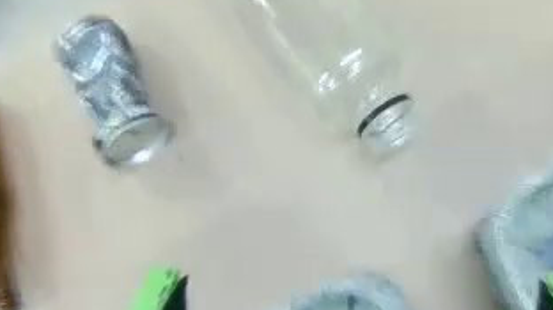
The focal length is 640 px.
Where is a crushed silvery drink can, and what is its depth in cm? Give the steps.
Position in the image: (93, 48)
Opposite edges: (77, 23), (145, 162)
Size in the image = √((145 - 77)² + (162 - 23)²) = 155 px
Actual size ≈ 11.6 cm
Depth = focal length · actual size / size in the image = 640 · 11.6 / 155 = 47.9 cm
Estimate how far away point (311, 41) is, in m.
0.46
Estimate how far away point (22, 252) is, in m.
0.46
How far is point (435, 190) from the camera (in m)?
0.41
